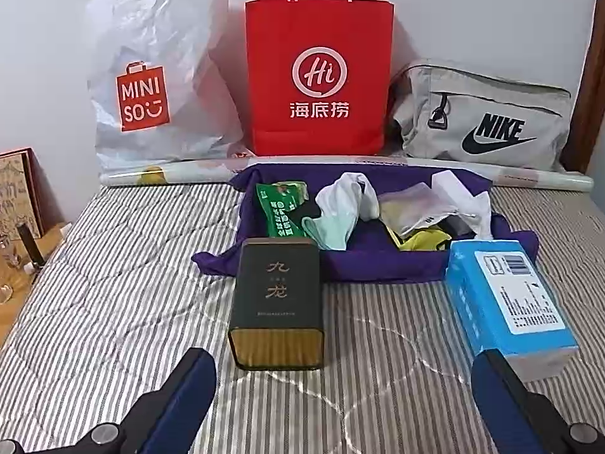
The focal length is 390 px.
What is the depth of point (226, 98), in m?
0.57
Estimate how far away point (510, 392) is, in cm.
8.9
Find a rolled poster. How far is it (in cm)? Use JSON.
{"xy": [534, 178], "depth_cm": 62.5}
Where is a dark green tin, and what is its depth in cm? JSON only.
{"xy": [276, 301], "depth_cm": 32.4}
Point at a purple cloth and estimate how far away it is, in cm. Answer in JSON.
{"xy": [376, 264], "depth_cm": 42.2}
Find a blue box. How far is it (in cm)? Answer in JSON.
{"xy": [508, 305], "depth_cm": 34.0}
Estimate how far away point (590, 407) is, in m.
0.31
